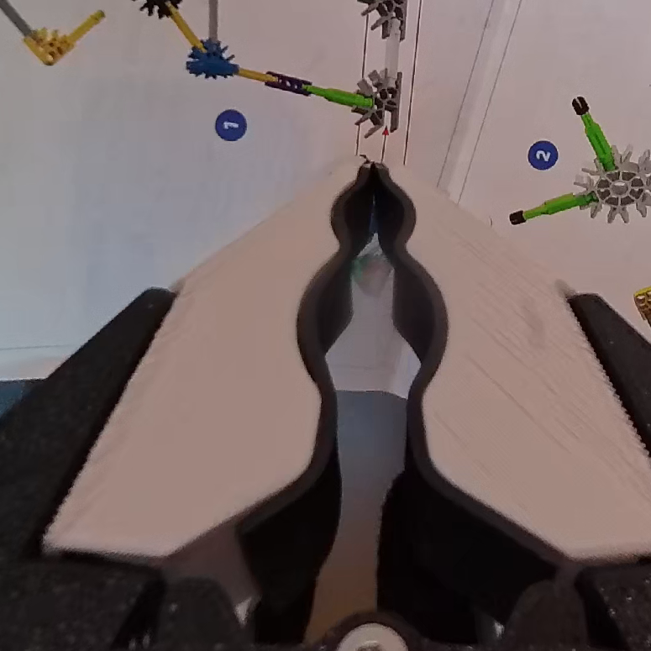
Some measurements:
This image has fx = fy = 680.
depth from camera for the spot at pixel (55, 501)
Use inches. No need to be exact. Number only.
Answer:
3
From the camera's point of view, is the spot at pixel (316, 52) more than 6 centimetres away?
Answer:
yes
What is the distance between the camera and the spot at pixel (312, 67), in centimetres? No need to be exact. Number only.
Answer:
14
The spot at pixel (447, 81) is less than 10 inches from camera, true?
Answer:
yes
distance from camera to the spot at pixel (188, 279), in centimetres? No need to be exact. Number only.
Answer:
10
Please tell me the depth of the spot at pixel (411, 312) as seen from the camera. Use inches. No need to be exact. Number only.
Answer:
4
